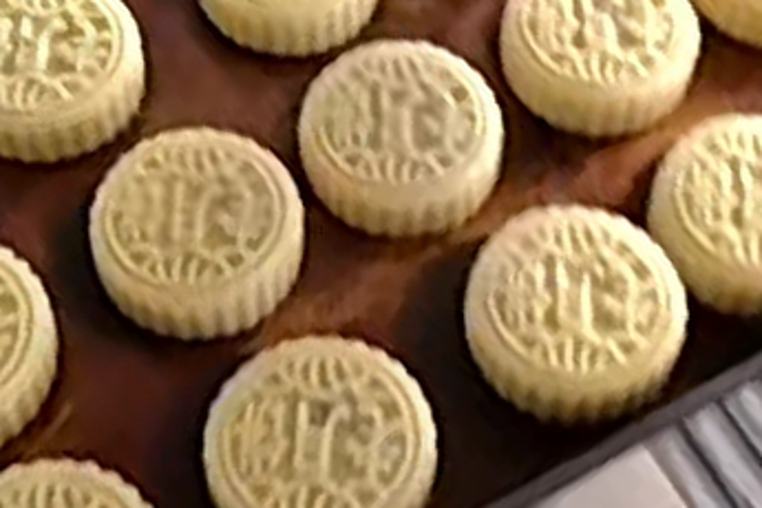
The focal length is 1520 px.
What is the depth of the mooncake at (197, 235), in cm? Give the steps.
Opposite edges: (87, 235), (305, 235)
True size ~ 7.5 cm
Apparent size = 305 - 87 = 218 px
Depth = focal length * true size / apparent size = 1520 * 7.5 / 218 = 52.3 cm
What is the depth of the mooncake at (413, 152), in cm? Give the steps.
Opposite edges: (297, 139), (505, 139)
True size ~ 7.5 cm
Apparent size = 505 - 297 = 208 px
Depth = focal length * true size / apparent size = 1520 * 7.5 / 208 = 54.8 cm
